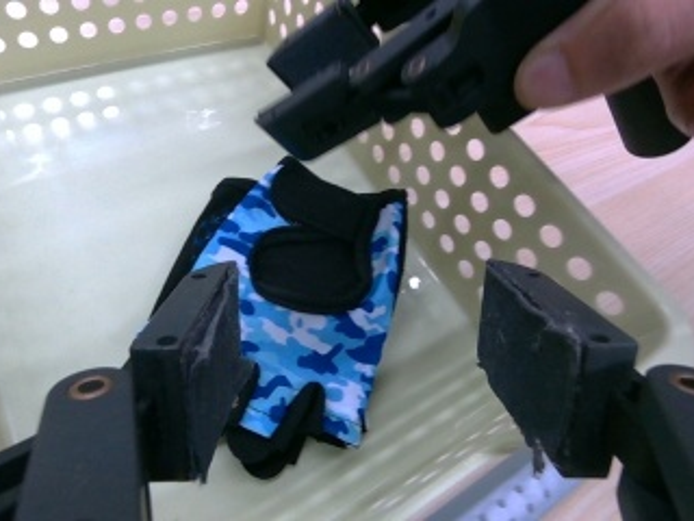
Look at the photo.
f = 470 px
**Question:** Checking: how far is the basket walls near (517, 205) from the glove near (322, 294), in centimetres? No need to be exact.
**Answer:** about 8 cm

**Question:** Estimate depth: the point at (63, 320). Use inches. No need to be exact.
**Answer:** about 7 in

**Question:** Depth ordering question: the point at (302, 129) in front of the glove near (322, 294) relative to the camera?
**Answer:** yes

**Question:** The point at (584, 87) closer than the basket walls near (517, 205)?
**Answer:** yes

